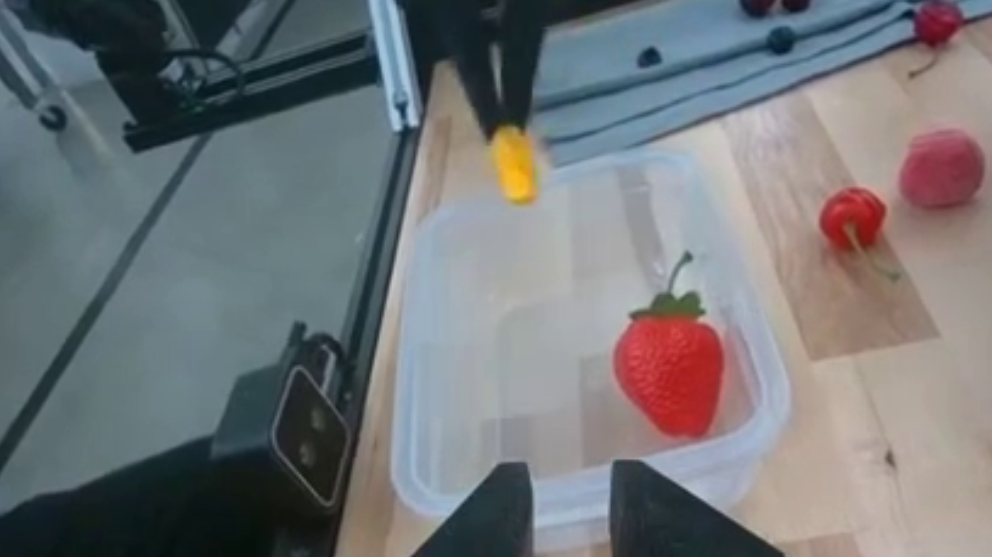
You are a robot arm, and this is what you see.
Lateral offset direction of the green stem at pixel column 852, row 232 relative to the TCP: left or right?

right

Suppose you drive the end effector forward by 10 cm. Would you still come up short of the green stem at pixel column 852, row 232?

yes

